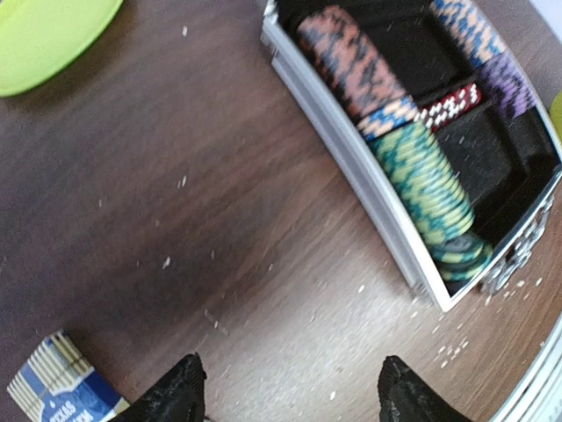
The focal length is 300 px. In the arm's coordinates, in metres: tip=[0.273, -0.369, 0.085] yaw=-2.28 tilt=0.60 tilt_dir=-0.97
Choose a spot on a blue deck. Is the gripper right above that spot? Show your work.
Blue deck: pixel (61, 391)
Spot straight below the gripper: (269, 329)
Error right in the image ≈ -0.126 m
Error up in the image ≈ -0.044 m
Image right, in the arm's axes = (cos(yaw), sin(yaw)) = (cos(-2.28), sin(-2.28)) = (-0.651, -0.759)
Image up, in the arm's axes = (-sin(yaw), cos(yaw)) = (0.759, -0.651)
Move = error right · image right + error up · image up = -0.126 · (-0.651, -0.759) + (-0.044) · (0.759, -0.651) = (0.049, 0.124) m
Goal = tip + move = (0.273, -0.369) + (0.049, 0.124) = (0.322, -0.245) m
Length of the move = √(0.049² + 0.124²) = 0.133 m
Lined up (within 0.02 m)? 0.133 ≥ 0.02, so no
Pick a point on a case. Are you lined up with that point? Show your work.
Case: pixel (350, 159)
Spot straight below the gripper: (269, 329)
Error right in the image ≈ 0.042 m
Error up in the image ≈ 0.097 m
Image right, in the arm's axes = (cos(yaw), sin(yaw)) = (cos(-2.28), sin(-2.28)) = (-0.651, -0.759)
Image up, in the arm's axes = (-sin(yaw), cos(yaw)) = (0.759, -0.651)
Move = error right · image right + error up · image up = 0.042 · (-0.651, -0.759) + 0.097 · (0.759, -0.651) = (0.046, -0.095) m
Goal = tip + move = (0.273, -0.369) + (0.046, -0.095) = (0.319, -0.464) m
Length of the move = √(0.046² + (-0.095)²) = 0.106 m
Lined up (within 0.02 m)? 0.106 ≥ 0.02, so no
